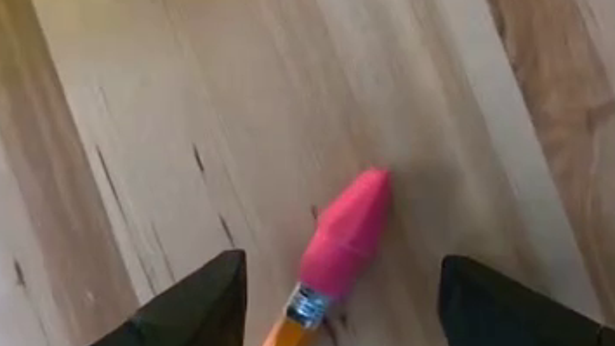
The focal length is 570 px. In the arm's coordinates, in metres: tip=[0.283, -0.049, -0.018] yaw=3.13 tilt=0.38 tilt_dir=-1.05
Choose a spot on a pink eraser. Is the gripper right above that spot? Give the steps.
Pink eraser: at (344, 233)
Spot straight below the gripper: (356, 280)
Gap right in the image ~ -0.001 m
Gap up in the image ~ 0.010 m
Image right, in the arm's axes = (cos(yaw), sin(yaw)) = (cos(3.13), sin(3.13)) = (-1.000, 0.012)
Image up, in the arm's axes = (-sin(yaw), cos(yaw)) = (-0.012, -1.000)
Move = gap right * image right + gap up * image up = -0.001 * (-1.000, 0.012) + 0.010 * (-0.012, -1.000) = (0.001, -0.010) m
New position = tip + move = (0.283, -0.049) + (0.001, -0.010) = (0.284, -0.059) m
Length of the move = sqrt(0.001**2 + (-0.010)**2) = 0.010 m
Lined up (within 0.02 m)? 0.010 < 0.02, so yes
